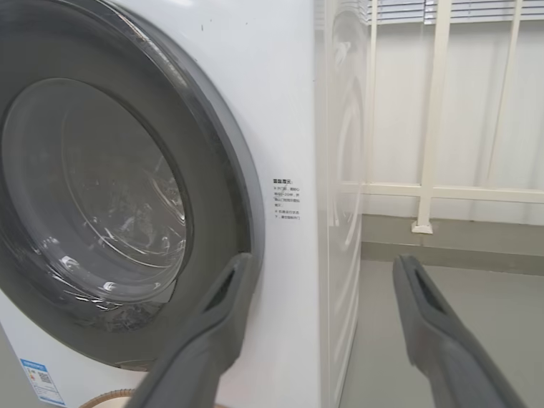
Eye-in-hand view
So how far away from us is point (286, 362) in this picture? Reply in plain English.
In camera coordinates, point (286, 362) has a depth of 46.3 centimetres.
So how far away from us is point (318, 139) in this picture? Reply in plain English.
In camera coordinates, point (318, 139) has a depth of 36.8 centimetres.
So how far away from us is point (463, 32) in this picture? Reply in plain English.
In camera coordinates, point (463, 32) has a depth of 118.1 centimetres.
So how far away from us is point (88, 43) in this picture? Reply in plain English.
In camera coordinates, point (88, 43) has a depth of 37.6 centimetres.
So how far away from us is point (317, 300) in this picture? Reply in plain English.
In camera coordinates, point (317, 300) has a depth of 41.6 centimetres.
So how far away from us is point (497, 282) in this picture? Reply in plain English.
In camera coordinates, point (497, 282) has a depth of 103.8 centimetres.
